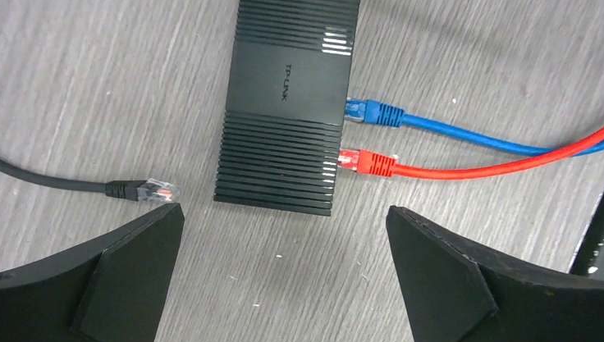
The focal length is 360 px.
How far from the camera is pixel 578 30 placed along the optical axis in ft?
0.722

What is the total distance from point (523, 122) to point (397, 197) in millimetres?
90

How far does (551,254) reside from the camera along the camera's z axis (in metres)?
0.225

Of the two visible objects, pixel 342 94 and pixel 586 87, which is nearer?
pixel 342 94

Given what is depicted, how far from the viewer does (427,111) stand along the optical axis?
0.722 ft

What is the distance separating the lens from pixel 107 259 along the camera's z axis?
3.44 inches

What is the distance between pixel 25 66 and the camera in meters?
0.214

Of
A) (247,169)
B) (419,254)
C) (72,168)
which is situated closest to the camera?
(419,254)

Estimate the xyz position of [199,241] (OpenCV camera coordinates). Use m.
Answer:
(-0.064, 0.044, 0.220)

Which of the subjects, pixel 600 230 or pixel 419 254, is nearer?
pixel 419 254

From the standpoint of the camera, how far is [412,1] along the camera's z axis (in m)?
0.217

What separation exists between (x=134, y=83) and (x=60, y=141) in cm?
6.0

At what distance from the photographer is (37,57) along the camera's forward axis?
214 millimetres

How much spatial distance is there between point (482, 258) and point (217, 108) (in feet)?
0.563

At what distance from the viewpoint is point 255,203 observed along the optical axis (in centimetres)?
19.2

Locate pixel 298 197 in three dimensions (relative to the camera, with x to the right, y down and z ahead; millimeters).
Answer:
(-2, 14, 194)

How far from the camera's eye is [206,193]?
21.9cm

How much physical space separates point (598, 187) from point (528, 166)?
5.7cm

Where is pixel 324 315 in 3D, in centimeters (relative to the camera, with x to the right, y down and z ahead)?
(1.4, 9.1, 22.4)

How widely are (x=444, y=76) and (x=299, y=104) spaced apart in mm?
95

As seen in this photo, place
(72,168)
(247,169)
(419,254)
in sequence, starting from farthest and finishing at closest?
1. (72,168)
2. (247,169)
3. (419,254)

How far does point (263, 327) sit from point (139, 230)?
0.143 metres
